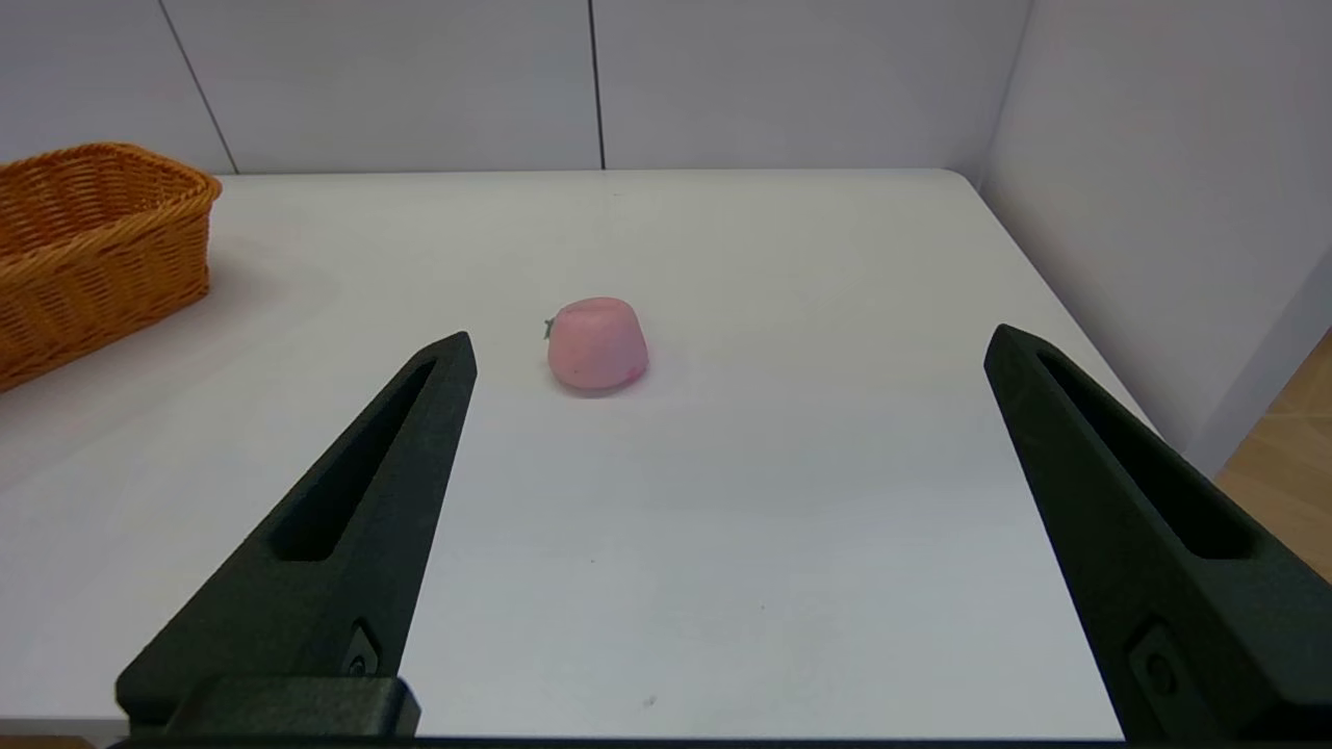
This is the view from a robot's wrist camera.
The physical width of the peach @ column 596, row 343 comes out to 64 mm.
